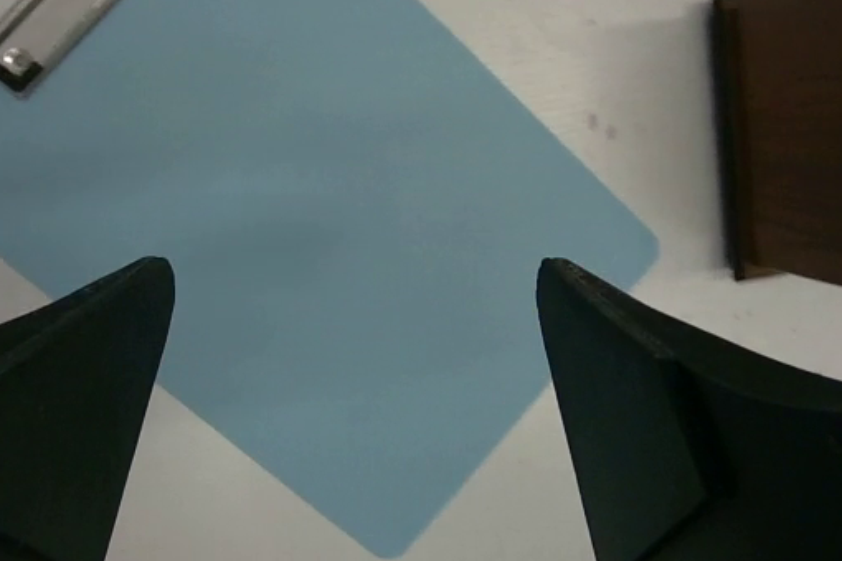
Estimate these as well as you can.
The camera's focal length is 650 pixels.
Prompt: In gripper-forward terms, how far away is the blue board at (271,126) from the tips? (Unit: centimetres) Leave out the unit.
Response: 13.1

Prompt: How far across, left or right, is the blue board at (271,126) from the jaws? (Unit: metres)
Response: 0.042 to the left

